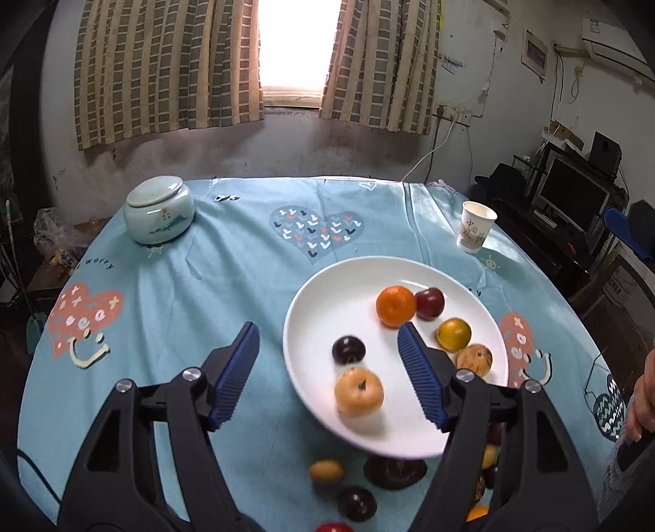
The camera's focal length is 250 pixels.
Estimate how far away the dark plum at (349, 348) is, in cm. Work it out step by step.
Real size ≈ 3.3 cm
Opposite edges: (331, 352), (365, 346)
Apparent size = √((365 − 331)² + (352 − 346)²) = 35 px
Depth = focal length × real size ÷ apparent size = 250 × 3.3 ÷ 35 = 23.6 cm
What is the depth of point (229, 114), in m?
0.724
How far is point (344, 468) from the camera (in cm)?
16.1
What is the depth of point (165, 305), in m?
0.268
